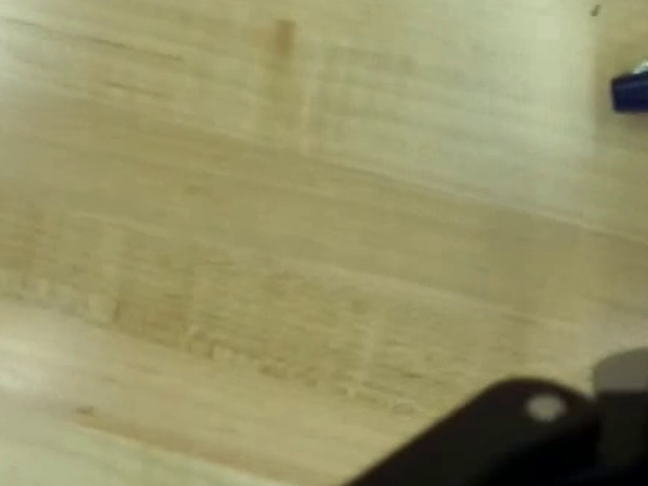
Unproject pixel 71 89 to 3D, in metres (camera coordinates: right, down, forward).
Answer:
(-0.050, -0.032, 0.236)

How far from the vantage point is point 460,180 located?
0.214 meters

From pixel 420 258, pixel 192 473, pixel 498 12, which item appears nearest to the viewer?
pixel 498 12

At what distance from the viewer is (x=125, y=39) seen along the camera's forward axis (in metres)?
0.228

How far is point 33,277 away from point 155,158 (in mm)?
43

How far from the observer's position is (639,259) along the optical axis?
0.676ft

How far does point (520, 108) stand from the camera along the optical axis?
20.4 cm

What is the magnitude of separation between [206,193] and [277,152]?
0.019 m

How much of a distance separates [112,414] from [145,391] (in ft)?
0.037

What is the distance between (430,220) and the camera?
0.717ft

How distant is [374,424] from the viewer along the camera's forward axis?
24.1 centimetres

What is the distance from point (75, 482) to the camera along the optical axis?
275 mm

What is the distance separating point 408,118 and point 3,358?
11.5cm

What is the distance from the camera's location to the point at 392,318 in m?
0.230

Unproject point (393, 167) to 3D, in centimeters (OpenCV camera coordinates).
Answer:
(1.4, -1.5, 21.7)

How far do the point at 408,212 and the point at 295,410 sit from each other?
0.182 feet

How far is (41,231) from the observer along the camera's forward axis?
25.2 centimetres

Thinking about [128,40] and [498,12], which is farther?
[128,40]

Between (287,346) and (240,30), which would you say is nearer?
(240,30)

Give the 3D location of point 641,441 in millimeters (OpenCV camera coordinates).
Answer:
(35, 22, 118)

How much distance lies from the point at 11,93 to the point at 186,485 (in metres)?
0.095

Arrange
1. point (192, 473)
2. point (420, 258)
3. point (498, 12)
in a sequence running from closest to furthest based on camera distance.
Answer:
point (498, 12) → point (420, 258) → point (192, 473)
